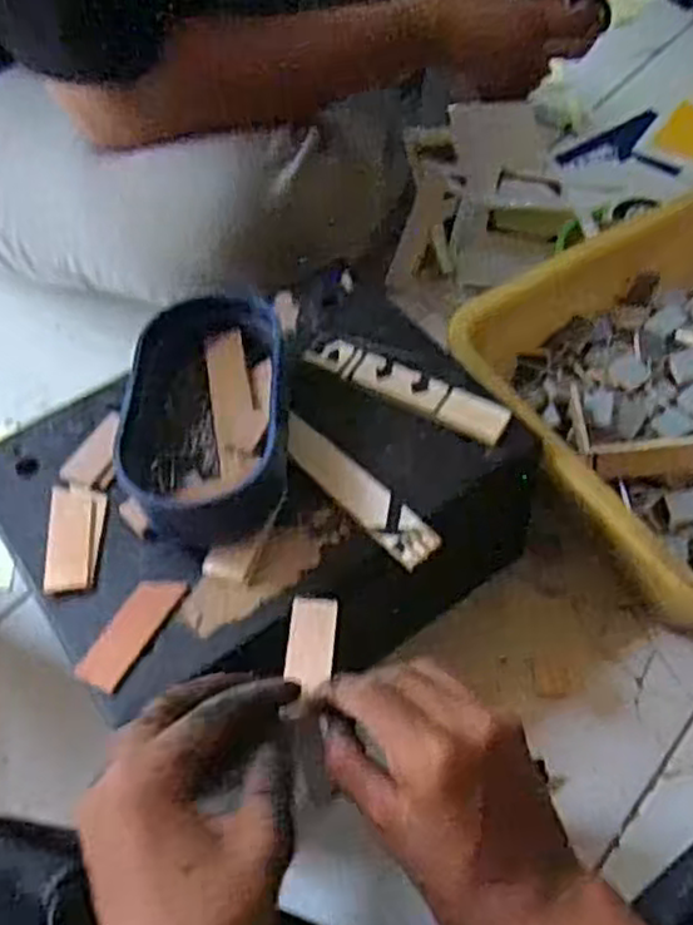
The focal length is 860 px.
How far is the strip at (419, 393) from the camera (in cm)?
51.7
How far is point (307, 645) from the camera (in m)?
0.43
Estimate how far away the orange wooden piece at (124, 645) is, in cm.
42.6
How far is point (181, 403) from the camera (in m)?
0.46
